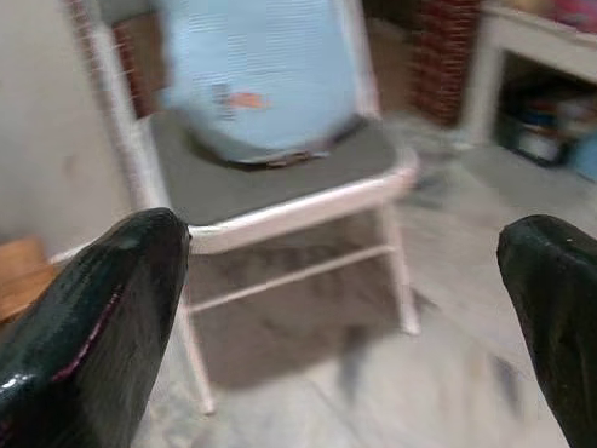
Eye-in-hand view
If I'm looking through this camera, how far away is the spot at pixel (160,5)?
Around 71.0 centimetres.
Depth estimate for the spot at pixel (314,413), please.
Around 87.4 centimetres.
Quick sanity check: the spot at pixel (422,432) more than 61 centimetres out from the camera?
Yes.
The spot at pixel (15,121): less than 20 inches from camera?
No.
